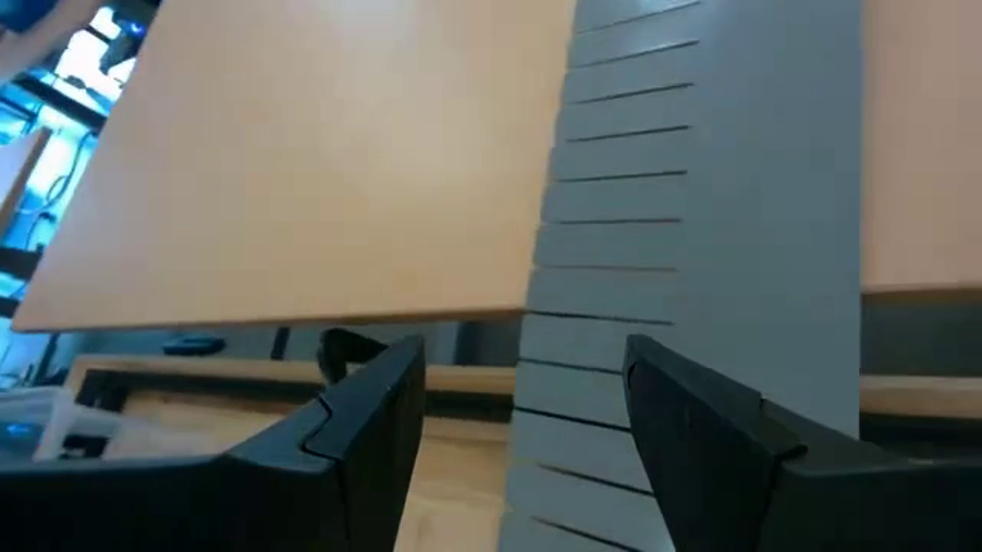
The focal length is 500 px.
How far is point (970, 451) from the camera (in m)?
0.23
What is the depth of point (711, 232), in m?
0.30
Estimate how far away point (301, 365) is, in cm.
47.5
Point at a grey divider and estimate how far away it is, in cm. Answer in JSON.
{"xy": [585, 450], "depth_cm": 30.0}
